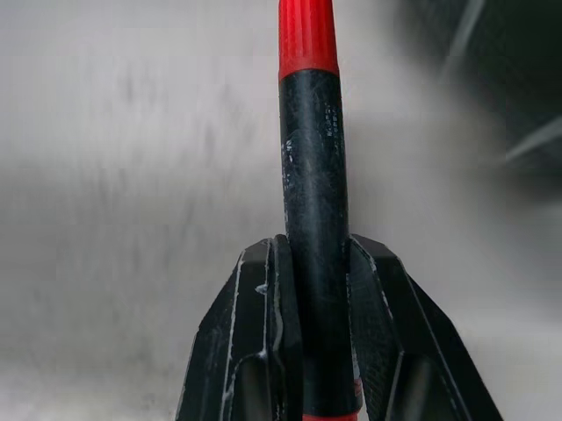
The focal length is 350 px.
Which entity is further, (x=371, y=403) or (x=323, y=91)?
(x=323, y=91)

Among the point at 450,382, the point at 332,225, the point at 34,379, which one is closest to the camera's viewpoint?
the point at 450,382

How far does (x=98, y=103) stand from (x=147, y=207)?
55mm

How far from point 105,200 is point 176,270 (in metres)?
0.04

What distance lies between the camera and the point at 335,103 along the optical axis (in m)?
0.10

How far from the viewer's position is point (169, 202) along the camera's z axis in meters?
0.15

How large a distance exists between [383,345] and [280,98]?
70 millimetres

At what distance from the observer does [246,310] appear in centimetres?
6.5

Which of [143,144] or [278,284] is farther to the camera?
[143,144]

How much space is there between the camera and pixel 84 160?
0.15 meters

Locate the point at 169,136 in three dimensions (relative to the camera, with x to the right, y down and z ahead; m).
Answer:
(-0.049, -0.034, 0.158)

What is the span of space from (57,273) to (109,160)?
52 millimetres

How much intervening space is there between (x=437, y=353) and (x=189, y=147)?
0.13 meters

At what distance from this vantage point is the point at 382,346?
64 mm

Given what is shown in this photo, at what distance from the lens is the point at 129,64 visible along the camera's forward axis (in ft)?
0.54

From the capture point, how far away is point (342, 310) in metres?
0.08

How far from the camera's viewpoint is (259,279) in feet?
0.24

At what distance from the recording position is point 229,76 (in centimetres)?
16.4

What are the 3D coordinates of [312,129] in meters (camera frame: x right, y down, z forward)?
(0.009, -0.021, 0.092)

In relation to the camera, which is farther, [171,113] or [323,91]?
[171,113]

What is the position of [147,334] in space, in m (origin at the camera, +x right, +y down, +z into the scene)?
(-0.052, 0.050, 0.138)

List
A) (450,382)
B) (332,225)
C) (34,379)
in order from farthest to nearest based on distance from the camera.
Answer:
(34,379) > (332,225) > (450,382)

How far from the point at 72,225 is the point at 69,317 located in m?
0.04
